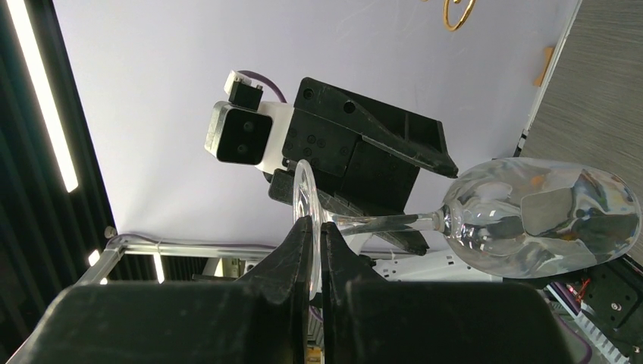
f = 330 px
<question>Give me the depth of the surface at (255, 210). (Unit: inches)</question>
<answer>Roughly 32.3 in.</answer>
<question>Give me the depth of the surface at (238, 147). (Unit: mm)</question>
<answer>It's about 247 mm away.</answer>
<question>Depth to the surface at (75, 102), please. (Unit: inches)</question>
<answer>It's about 84.8 in away.</answer>
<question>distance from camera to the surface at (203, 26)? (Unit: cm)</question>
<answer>That's 61.5 cm.</answer>
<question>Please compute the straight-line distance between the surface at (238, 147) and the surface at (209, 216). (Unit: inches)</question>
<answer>Around 24.7 in.</answer>
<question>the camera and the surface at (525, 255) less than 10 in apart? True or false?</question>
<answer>True</answer>
